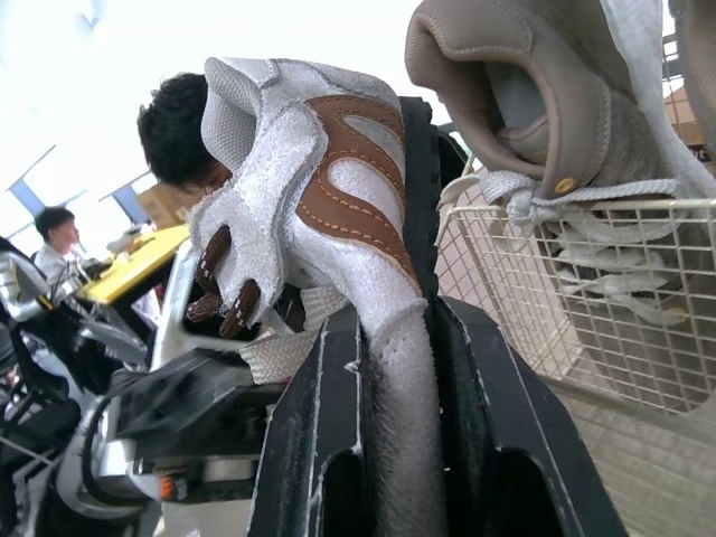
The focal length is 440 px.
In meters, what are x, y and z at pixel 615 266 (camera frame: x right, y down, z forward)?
(0.144, -0.001, 0.241)

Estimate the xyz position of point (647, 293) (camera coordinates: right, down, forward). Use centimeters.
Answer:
(17.2, 1.4, 25.6)

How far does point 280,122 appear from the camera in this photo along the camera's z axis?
11.0 cm

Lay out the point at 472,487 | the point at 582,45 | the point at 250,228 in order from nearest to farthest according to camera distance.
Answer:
the point at 472,487 → the point at 250,228 → the point at 582,45

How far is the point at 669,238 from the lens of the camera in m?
0.211

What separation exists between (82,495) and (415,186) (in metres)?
0.268

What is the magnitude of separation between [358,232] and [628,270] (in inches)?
8.38

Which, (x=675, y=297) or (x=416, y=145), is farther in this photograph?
(x=675, y=297)

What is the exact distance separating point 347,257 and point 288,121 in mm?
44

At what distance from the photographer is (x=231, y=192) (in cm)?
11.2

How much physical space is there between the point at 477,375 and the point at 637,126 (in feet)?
0.614

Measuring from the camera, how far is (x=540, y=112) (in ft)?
0.631

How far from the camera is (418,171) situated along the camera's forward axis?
0.400ft

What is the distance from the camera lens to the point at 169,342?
0.627 ft

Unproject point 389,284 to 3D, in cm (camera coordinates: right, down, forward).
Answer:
(0.6, 0.3, 8.1)

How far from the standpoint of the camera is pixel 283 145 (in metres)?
0.105

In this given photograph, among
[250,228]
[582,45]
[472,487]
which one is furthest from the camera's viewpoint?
[582,45]

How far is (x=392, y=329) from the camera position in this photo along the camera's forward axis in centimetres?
7.2

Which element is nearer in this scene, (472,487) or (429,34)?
(472,487)

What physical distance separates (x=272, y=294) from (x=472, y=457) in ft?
0.200

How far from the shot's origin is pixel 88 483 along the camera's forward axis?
23.4 cm

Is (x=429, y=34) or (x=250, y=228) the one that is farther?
(x=429, y=34)

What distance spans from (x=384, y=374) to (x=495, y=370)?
1.7 centimetres
